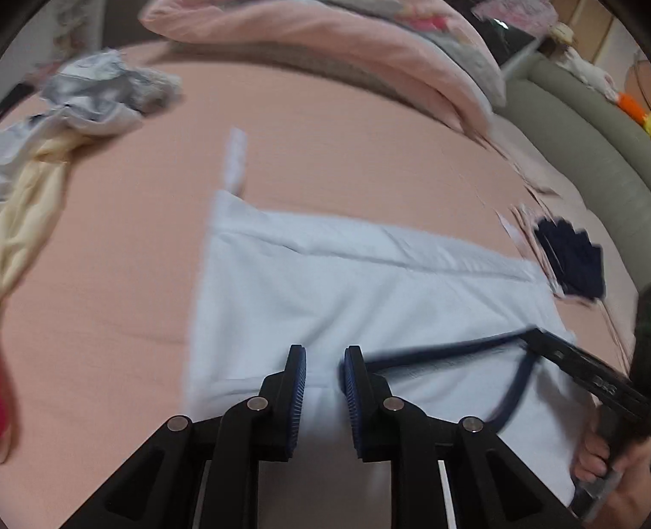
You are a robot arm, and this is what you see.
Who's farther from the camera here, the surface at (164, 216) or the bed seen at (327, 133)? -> The bed seen at (327, 133), I'd say.
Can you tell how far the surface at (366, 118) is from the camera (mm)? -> Maybe 375 mm.
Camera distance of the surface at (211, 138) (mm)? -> I'd estimate 231 mm.
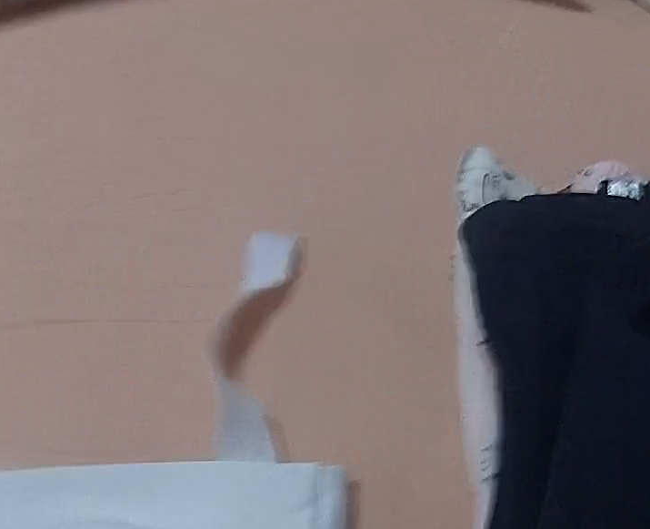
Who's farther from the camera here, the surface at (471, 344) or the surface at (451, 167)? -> The surface at (451, 167), I'd say.
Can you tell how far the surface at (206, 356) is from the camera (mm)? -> Maybe 159 mm.
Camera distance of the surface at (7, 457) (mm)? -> I'd estimate 137 mm.
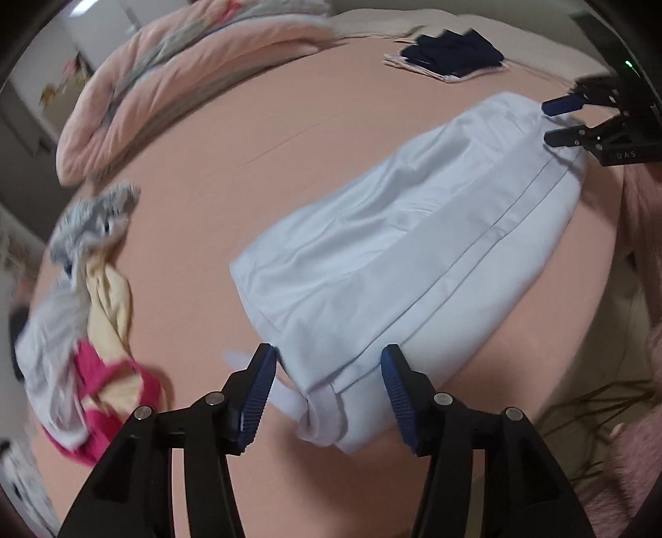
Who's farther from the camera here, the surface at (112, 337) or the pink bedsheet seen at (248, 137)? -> The pink bedsheet seen at (248, 137), I'd say.
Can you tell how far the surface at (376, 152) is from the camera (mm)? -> Maybe 225 mm.
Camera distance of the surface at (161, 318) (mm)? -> I'd estimate 200 mm.
